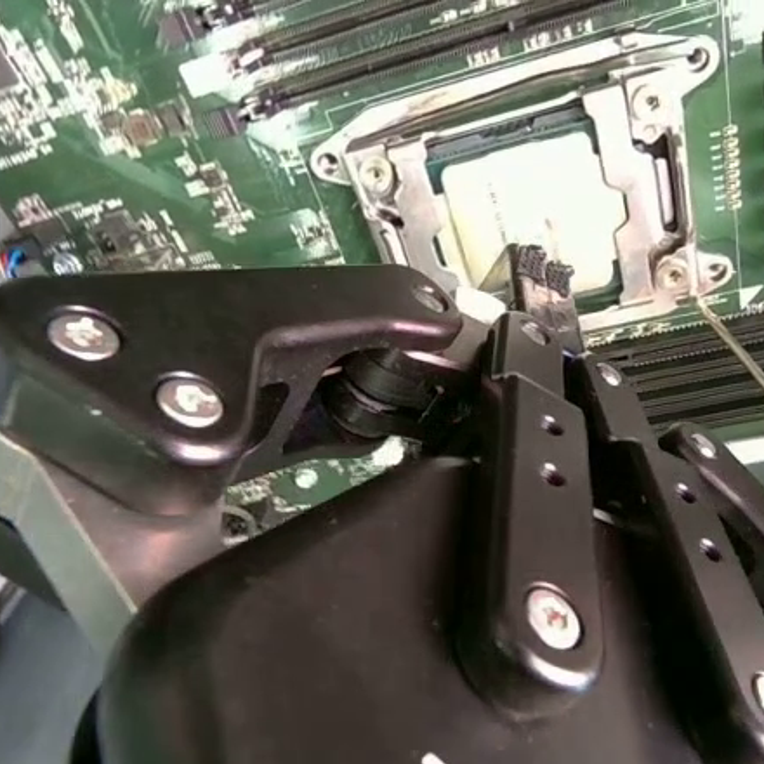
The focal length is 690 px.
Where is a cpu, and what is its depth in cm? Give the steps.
Location: (521, 195)
Edges: (443, 210), (622, 210)
Apparent size = 622 - 443 = 179 px
Real size ≈ 4.7 cm
Distance from the camera = focal length · real size / apparent size = 690 · 4.7 / 179 = 18.1 cm
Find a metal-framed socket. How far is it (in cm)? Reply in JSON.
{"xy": [643, 164], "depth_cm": 17.2}
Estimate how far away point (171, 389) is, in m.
0.074
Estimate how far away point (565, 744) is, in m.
0.065
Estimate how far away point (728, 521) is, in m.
0.114
